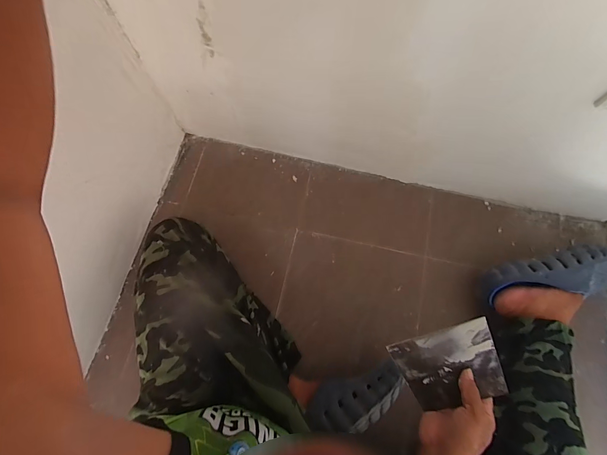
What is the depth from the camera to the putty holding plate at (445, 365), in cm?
47.1
